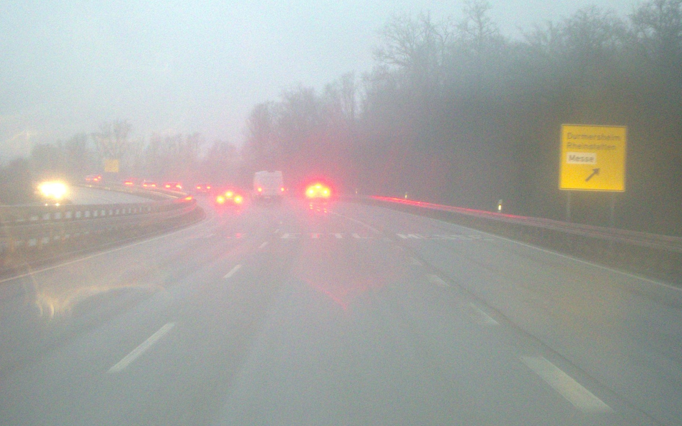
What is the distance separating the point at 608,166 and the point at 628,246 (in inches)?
111

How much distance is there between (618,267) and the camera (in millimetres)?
43370

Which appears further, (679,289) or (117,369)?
(679,289)

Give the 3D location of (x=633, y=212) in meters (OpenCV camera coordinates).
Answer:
(9.98, 0.00, 43.38)

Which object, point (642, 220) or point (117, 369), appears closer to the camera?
point (117, 369)

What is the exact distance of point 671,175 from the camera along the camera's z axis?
43.1 metres

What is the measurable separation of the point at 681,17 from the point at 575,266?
9.03 metres

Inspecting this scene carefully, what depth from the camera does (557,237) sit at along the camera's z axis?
143 ft

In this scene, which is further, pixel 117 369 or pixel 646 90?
pixel 646 90

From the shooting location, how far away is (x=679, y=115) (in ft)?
141

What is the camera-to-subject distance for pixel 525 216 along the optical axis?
4389 cm

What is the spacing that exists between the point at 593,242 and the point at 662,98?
210 inches

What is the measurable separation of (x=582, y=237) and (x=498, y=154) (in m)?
4.04

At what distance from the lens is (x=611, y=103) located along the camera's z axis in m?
43.4

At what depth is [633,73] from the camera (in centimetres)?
4316

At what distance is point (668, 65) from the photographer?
1690 inches

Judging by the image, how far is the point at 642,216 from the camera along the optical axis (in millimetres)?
43296

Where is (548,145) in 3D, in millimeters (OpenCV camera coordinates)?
(7125, -2300, 43639)

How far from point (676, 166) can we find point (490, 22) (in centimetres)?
798

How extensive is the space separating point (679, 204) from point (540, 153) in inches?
196

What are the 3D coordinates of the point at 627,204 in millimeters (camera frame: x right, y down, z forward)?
(9801, -296, 43438)
